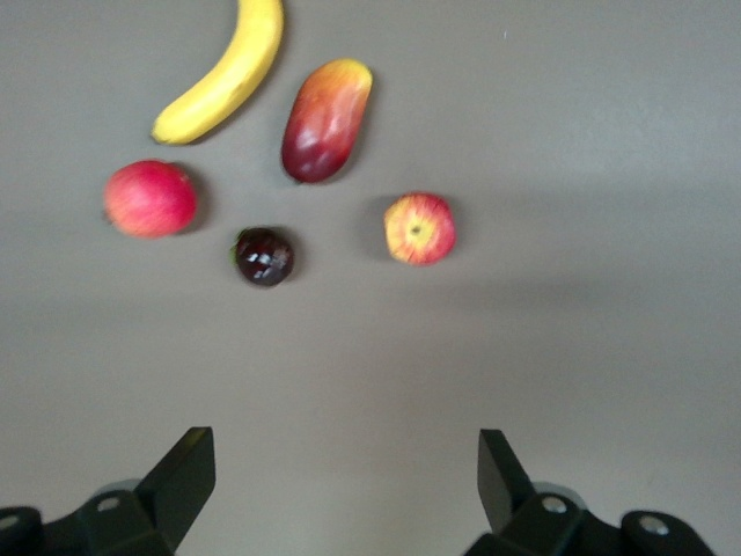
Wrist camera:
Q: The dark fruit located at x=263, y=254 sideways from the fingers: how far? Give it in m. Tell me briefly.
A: Around 0.097m to the left.
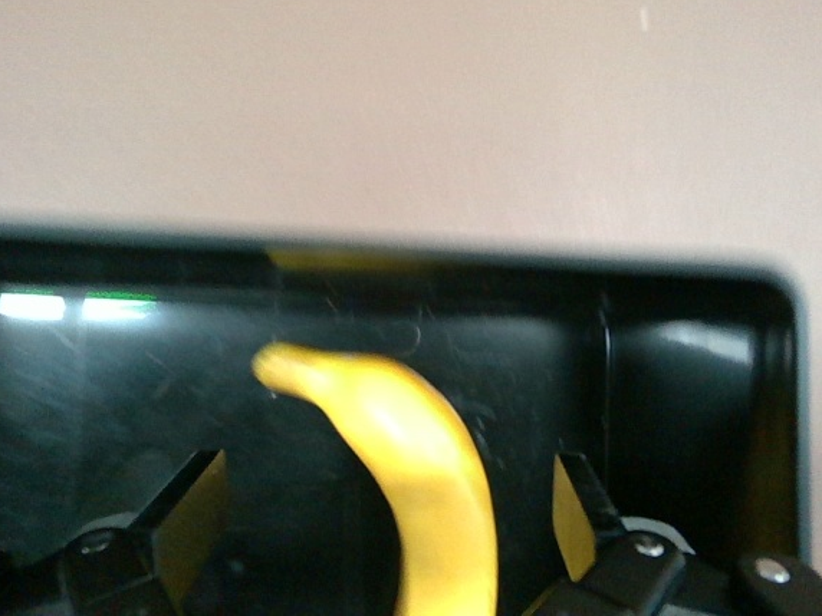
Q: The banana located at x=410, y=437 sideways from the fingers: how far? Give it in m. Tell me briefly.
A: Around 0.006m to the right.
